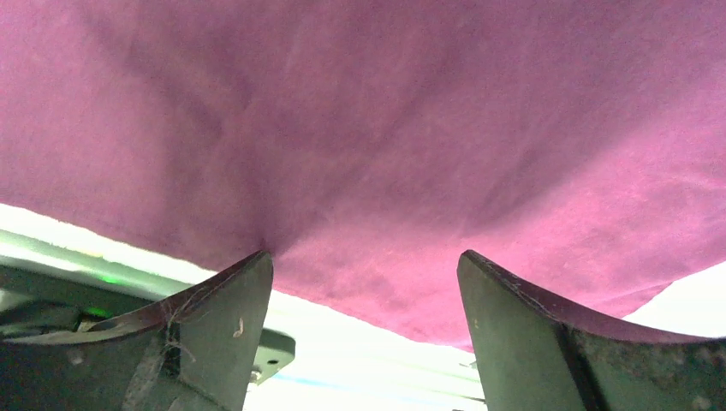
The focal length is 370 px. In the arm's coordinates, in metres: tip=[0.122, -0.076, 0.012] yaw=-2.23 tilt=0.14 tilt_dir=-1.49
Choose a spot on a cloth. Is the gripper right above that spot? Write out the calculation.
Cloth: at (364, 137)
Where the gripper would land: (362, 239)
Offset right in the picture ≈ 0.001 m
Offset up in the picture ≈ 0.049 m
Picture right, in the arm's axes = (cos(yaw), sin(yaw)) = (cos(-2.23), sin(-2.23)) = (-0.612, -0.790)
Picture up, in the arm's axes = (-sin(yaw), cos(yaw)) = (0.790, -0.612)
Move = offset right × picture right + offset up × picture up = 0.001 × (-0.612, -0.790) + 0.049 × (0.790, -0.612) = (0.038, -0.031) m
Goal = tip + move = (0.122, -0.076) + (0.038, -0.031) = (0.160, -0.107) m
Distance to move = √(0.038² + (-0.031)²) = 0.049 m
Lined up (within 0.02 m)? 0.049 ≥ 0.02, so no
